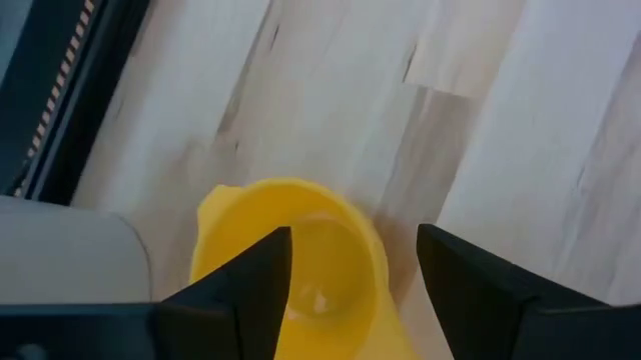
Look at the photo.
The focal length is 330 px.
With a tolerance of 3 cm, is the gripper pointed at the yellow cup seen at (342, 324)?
No
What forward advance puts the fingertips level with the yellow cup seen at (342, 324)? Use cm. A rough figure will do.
~2 cm
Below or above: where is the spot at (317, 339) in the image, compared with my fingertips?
Below
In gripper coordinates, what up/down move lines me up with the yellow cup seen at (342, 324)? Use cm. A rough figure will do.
Down: 6 cm
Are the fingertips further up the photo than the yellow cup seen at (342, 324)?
Yes
